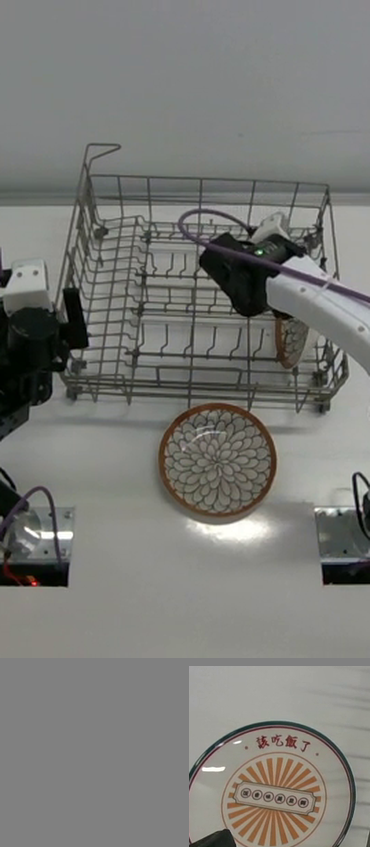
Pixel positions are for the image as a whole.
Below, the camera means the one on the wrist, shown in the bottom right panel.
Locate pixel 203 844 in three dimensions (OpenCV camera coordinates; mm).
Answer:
(-26, 31, 128)

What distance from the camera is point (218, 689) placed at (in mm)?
508

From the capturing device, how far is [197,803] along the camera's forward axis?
0.424 m

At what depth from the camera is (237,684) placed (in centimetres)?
50.5

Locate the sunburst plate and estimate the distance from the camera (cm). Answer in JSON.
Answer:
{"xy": [267, 804], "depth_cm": 40.7}

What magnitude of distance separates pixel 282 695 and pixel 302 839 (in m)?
0.198

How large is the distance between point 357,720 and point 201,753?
20.1 cm

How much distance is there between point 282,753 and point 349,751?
8.1cm

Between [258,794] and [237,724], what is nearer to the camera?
[258,794]

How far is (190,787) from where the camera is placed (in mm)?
431

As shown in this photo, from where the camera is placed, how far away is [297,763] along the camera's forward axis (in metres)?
0.418

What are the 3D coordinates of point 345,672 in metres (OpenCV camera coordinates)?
(0.089, -0.112, 0.474)

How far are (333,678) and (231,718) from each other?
5.66 inches

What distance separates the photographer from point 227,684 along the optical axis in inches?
20.04

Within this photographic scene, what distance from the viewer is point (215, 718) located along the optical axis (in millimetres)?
486

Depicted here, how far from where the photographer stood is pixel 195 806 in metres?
0.423

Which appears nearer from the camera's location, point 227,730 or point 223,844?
point 223,844
